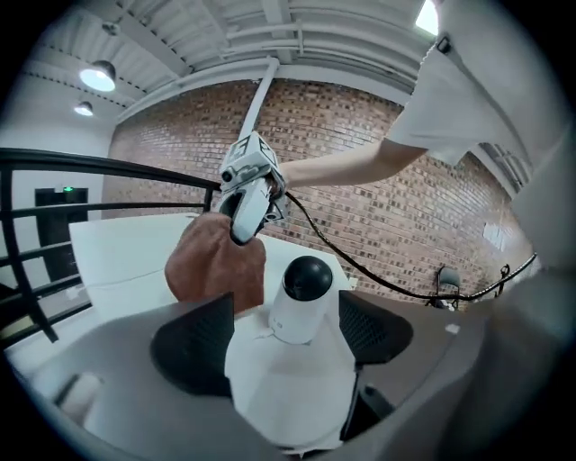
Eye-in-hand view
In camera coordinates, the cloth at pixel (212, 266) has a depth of 13 centimeters.
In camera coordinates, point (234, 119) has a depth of 123 centimeters.
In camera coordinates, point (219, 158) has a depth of 131 centimeters.
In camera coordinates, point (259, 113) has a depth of 118 centimeters.
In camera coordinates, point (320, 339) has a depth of 16 centimeters.
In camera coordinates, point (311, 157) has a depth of 116 centimeters.
